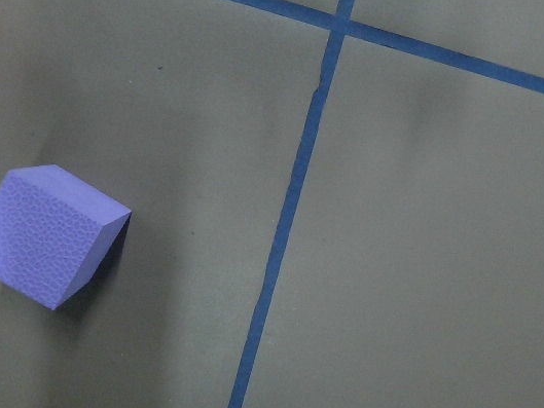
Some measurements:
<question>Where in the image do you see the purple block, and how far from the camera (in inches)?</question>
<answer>(47, 235), 10.9 inches</answer>
